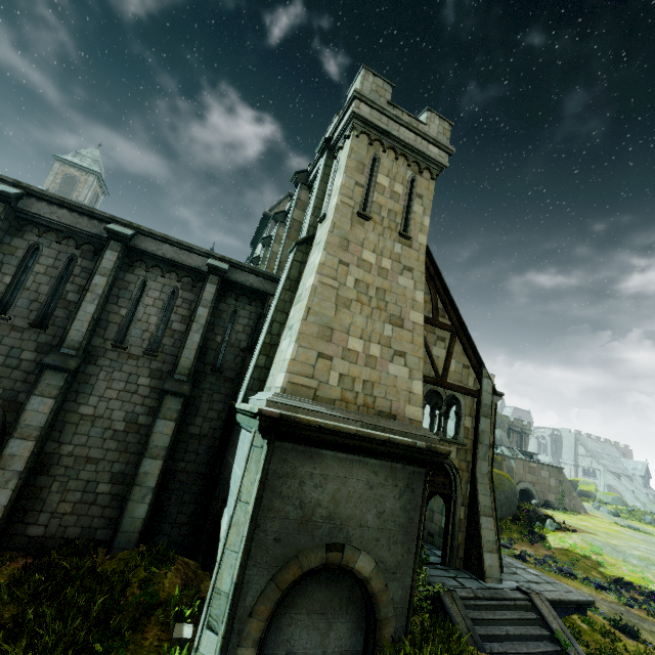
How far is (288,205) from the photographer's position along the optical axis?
19.2 metres

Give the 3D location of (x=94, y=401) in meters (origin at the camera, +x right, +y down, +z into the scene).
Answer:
(-7.26, 2.32, 10.22)

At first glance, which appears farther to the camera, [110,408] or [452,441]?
[452,441]

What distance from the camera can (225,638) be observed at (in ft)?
20.1

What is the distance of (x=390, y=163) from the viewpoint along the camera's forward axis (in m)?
11.3

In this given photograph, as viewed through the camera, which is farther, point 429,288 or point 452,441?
point 429,288

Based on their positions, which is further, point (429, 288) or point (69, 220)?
point (429, 288)

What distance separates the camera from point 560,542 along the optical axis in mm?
22516

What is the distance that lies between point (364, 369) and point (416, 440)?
223 centimetres

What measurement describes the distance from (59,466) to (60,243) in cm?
695

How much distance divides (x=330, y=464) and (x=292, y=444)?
1.05m

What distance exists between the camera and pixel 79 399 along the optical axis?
1008 centimetres

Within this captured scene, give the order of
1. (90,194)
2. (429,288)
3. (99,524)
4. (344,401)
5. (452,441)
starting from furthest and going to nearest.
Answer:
(90,194)
(429,288)
(452,441)
(99,524)
(344,401)

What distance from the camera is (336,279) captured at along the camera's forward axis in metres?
9.42

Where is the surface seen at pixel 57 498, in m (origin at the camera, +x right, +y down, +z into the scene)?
(-7.67, 4.87, 9.31)

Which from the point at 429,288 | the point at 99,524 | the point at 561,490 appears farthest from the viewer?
the point at 561,490

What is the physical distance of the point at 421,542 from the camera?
8578 mm

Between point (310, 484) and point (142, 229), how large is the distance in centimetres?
1009

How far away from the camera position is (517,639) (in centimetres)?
952

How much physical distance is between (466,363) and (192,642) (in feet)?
40.3

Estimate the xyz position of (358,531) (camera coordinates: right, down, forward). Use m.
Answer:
(0.73, 4.78, 7.66)

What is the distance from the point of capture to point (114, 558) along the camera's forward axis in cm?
870

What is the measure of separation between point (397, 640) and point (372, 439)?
4.54 meters
